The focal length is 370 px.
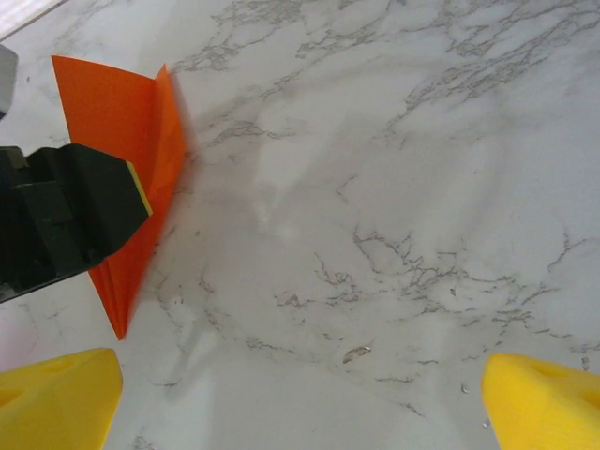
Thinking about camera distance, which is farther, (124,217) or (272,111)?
(272,111)

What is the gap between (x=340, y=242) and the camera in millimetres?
198

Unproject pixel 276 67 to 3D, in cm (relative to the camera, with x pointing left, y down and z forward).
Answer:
(1.6, -11.0, 25.2)

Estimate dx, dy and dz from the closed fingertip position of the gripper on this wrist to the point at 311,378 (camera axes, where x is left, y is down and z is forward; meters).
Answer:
(-0.005, 0.039, 0.092)

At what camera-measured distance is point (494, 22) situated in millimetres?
194

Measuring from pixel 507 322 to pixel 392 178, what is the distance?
87 millimetres

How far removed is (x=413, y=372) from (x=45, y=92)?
1.440 ft

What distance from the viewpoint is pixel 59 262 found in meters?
0.160

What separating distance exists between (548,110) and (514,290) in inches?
3.42

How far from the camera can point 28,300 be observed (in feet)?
0.988

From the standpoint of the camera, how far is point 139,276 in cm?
24.8

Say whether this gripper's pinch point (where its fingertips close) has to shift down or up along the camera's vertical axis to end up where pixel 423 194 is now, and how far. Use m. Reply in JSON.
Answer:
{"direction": "up", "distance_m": 0.053}

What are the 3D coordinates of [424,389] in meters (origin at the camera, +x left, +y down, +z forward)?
(-0.055, 0.072, 0.162)

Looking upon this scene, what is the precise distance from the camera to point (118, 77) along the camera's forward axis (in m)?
0.266

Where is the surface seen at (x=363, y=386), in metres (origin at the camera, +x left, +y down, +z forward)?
(-0.030, 0.075, 0.174)

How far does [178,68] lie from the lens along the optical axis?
29.8 cm

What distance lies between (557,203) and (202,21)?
0.946 ft

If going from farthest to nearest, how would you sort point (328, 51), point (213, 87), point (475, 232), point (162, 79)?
1. point (162, 79)
2. point (213, 87)
3. point (328, 51)
4. point (475, 232)

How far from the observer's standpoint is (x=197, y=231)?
243 mm

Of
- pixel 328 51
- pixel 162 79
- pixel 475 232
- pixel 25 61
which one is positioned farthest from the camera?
pixel 25 61

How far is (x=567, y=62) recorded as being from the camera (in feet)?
0.569

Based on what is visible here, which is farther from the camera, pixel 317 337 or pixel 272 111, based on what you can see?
pixel 272 111

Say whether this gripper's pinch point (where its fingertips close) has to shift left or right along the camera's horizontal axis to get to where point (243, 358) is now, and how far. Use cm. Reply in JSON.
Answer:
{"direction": "left", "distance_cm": 3.2}

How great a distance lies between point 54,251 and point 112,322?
9.8 centimetres

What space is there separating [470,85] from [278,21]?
0.484ft

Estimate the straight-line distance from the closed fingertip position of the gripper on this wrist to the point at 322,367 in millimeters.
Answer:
98

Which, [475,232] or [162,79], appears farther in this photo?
[162,79]
